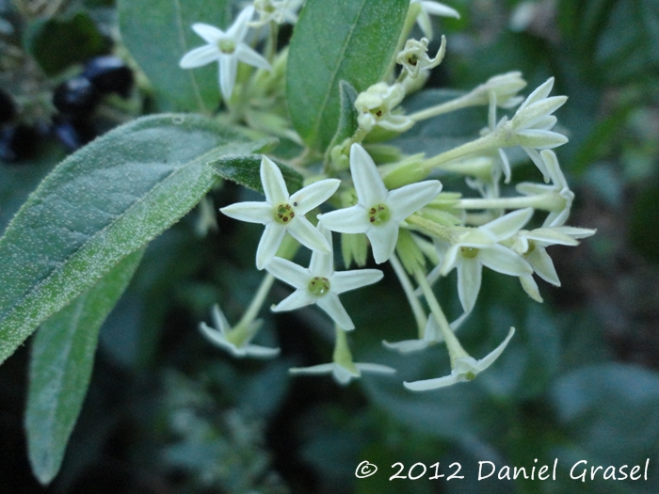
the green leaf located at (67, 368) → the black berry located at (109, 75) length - 0.05 m
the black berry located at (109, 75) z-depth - 0.13 m
